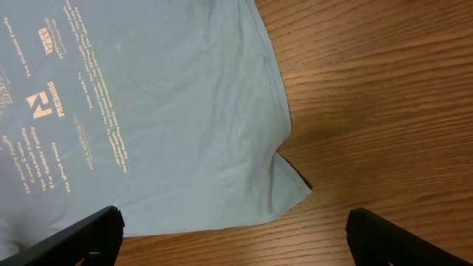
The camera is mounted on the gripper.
[request] Does the T-shirt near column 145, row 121 lie left or right of the jaws?
Options: left | right
[reply] left
[request] Along the approach axis only, how far from the fingertips to the T-shirt?
Options: 24 cm | 49 cm
[reply] 24 cm
